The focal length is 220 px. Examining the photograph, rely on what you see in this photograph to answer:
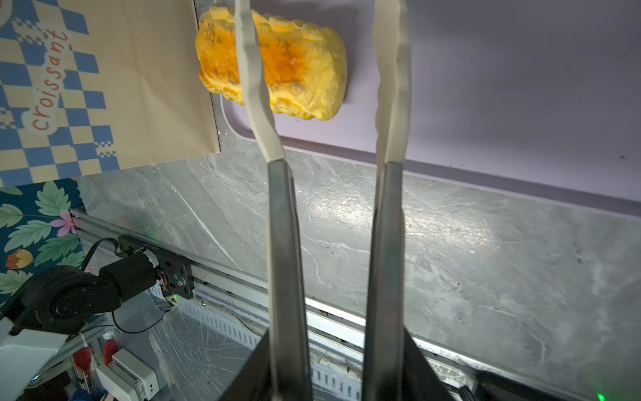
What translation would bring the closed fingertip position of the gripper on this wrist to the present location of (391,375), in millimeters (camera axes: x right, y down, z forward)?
(15, -7, -37)

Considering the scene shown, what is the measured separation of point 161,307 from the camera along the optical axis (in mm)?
439

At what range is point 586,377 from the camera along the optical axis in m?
0.18

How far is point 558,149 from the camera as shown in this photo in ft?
0.49

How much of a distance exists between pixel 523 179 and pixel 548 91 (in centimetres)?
5.5

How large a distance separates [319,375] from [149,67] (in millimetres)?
375

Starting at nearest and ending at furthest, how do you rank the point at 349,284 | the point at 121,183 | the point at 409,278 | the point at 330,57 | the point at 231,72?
the point at 330,57
the point at 231,72
the point at 409,278
the point at 349,284
the point at 121,183

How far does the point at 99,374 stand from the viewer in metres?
0.54

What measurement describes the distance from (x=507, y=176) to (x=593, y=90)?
0.06 meters

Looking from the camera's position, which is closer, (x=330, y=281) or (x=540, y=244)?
(x=540, y=244)

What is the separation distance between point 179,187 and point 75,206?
422 mm

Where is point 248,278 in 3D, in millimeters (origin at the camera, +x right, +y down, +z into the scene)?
(-123, 112, 318)

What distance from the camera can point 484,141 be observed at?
6.45 inches

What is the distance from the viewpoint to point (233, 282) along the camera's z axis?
333mm

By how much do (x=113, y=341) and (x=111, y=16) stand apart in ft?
2.56

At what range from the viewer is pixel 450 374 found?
22.4 centimetres

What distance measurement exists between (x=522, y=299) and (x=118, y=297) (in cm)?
50.6

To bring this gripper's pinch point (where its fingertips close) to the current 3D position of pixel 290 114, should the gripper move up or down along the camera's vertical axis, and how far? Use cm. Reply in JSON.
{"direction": "up", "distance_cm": 11.3}

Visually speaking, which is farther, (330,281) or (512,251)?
(330,281)

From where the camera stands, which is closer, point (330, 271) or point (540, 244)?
point (540, 244)

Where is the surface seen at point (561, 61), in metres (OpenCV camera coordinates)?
(0.137, -0.076, 0.136)

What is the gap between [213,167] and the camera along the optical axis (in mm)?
292

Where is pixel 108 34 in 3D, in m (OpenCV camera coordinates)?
(-0.180, -0.117, 0.177)

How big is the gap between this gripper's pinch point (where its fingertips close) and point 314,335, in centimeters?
22.8

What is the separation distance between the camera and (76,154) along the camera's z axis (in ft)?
0.56

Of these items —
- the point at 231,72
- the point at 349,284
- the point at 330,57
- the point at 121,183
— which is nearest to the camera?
the point at 330,57

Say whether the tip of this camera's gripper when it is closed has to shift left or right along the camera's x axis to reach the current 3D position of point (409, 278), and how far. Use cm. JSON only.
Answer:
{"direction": "right", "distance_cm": 7.3}
